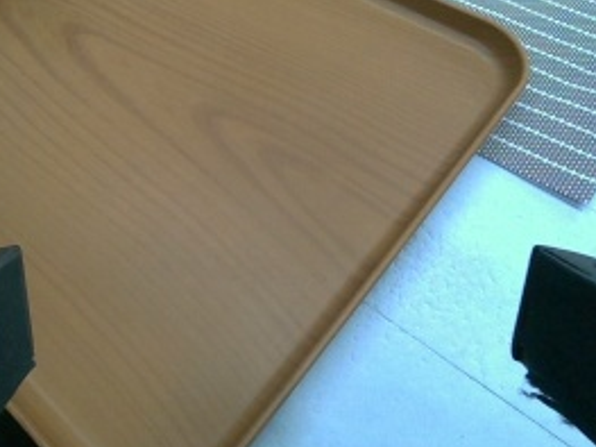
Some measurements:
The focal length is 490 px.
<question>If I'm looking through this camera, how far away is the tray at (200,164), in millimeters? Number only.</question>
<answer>216</answer>
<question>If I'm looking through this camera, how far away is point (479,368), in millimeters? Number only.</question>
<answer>185</answer>
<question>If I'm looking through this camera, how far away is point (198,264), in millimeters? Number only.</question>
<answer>193</answer>
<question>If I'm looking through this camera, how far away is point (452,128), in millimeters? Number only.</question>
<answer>233</answer>
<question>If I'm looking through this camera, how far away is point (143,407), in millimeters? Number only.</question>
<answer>165</answer>
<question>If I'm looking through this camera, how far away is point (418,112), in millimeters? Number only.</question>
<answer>237</answer>
